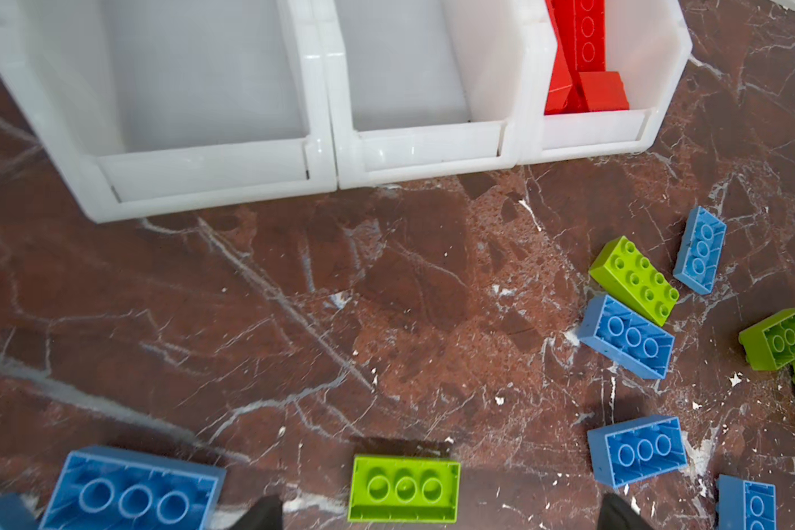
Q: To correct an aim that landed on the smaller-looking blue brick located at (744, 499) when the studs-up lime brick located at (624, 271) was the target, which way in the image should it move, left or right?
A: left
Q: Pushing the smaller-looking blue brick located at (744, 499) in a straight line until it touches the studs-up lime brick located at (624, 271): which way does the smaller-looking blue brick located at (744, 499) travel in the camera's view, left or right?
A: left
